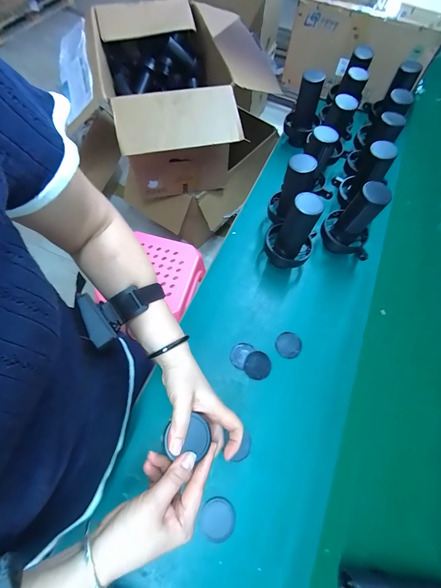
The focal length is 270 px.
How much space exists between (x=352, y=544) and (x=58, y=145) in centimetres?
64.9

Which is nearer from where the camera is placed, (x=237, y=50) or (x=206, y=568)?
(x=206, y=568)

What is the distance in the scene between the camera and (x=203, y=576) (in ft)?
1.239

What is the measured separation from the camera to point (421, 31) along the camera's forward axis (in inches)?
27.79

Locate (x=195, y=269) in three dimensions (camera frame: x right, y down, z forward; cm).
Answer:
(-8.8, -8.8, 94.0)

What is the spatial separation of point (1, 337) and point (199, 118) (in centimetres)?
82.4

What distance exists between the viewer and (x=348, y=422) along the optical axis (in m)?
0.496

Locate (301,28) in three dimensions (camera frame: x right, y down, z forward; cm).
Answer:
(23.6, -77.3, 77.7)

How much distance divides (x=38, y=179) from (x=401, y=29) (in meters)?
1.007

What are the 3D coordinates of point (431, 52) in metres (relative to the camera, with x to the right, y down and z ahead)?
(0.579, -0.661, 0.732)

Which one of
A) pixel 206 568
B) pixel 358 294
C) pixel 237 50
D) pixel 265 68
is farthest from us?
pixel 237 50

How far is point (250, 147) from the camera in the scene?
1.488 metres

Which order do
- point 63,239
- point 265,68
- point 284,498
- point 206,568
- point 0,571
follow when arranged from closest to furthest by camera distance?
point 0,571 → point 63,239 → point 206,568 → point 284,498 → point 265,68

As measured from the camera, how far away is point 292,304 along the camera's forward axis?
0.568 meters

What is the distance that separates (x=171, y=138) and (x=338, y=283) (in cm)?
60.6

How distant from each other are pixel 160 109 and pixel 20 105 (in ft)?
2.348

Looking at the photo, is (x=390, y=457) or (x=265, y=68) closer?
(x=390, y=457)

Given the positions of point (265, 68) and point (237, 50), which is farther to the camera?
point (237, 50)

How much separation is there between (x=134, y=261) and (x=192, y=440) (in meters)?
0.222

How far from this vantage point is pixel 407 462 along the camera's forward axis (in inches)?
17.72

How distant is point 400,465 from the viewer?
1.482 ft

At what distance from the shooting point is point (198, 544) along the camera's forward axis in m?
0.381

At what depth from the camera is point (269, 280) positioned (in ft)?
1.927
